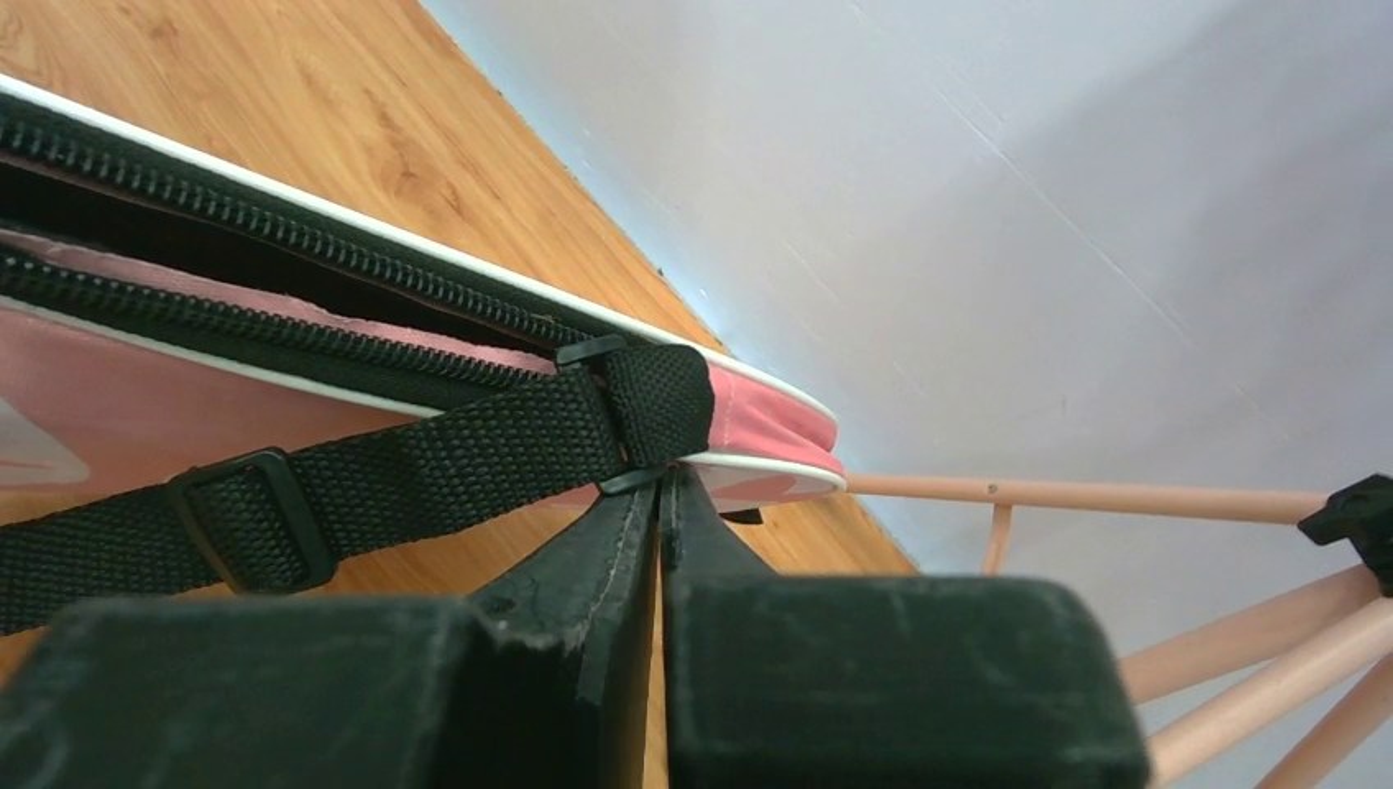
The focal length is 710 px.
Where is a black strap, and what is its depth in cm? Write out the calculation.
Pixel: (253, 521)
Edges: (336, 441), (367, 550)
Span in the image = sqrt((367 - 336)^2 + (550 - 441)^2) = 113 px
Actual span ≈ 1.8 cm
Distance = focal length * actual span / span in the image = 710 * 1.8 / 113 = 11.3 cm
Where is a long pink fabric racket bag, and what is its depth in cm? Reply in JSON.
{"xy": [311, 387], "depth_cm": 12.0}
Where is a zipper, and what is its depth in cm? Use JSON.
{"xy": [132, 171], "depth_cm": 9.6}
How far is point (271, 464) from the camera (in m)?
0.106
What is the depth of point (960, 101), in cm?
45.0
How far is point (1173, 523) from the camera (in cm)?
45.9
